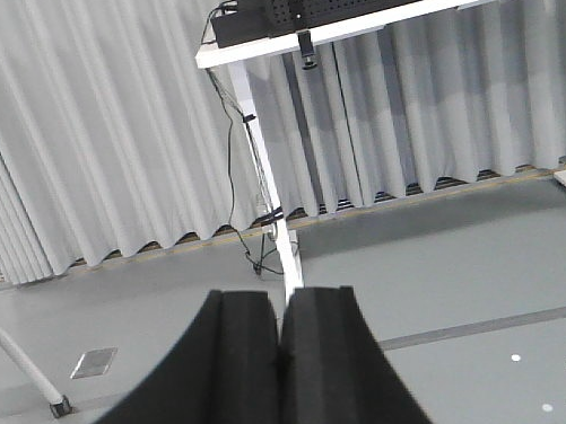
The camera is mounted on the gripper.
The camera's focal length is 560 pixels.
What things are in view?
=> Gripper fingers, white post, cables, corrugated wall, floor
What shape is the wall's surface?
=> Wavy, with vertical ridges
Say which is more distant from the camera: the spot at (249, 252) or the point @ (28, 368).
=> the spot at (249, 252)
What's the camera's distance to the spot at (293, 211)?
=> approximately 226cm
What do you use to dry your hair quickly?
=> A hair dryer
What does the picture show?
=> A grey floor and a pale corrugated wall, with a white post holding up a white surface, hanging cables, and dark gripper fingers at the bottom edge.
